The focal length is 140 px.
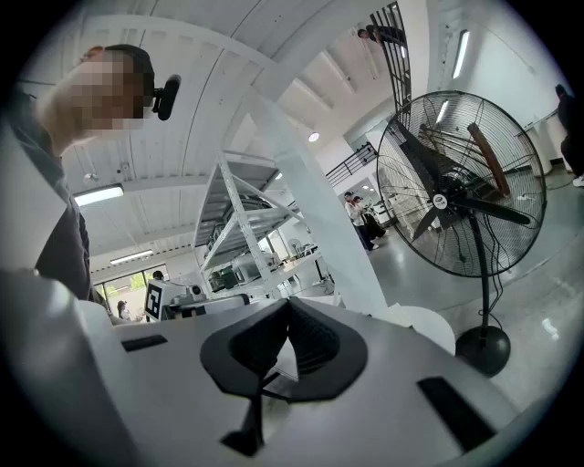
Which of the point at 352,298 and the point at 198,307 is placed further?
the point at 352,298

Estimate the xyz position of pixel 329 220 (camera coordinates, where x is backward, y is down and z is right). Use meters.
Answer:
(-0.879, -0.069, 0.242)

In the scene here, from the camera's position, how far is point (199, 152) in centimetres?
157.7

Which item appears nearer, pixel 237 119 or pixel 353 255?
pixel 353 255

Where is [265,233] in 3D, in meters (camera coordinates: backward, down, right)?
(-1.527, 0.024, -0.311)

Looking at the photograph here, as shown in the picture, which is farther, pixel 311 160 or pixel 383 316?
pixel 311 160

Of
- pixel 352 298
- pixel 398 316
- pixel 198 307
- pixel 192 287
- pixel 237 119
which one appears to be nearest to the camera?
pixel 198 307

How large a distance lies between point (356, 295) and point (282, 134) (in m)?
1.31

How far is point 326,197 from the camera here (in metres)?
0.90

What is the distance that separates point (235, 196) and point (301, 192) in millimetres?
456

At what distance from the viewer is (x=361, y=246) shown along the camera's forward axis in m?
0.96

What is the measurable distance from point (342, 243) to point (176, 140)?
7.040ft

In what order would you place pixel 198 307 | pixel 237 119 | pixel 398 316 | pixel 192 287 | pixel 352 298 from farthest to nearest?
pixel 237 119 > pixel 352 298 > pixel 398 316 > pixel 192 287 > pixel 198 307

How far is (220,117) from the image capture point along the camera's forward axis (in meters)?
1.26

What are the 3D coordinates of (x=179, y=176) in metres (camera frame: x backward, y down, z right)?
(-1.727, -0.857, -1.784)

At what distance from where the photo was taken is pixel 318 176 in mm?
945

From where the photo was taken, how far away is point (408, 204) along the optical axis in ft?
7.05

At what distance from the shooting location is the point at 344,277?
0.88 meters

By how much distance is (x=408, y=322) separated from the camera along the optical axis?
0.34 metres

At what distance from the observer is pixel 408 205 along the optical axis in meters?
2.15

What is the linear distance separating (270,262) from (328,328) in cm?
131.3

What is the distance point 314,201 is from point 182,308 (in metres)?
0.88

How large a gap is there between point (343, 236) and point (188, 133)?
204.4 cm
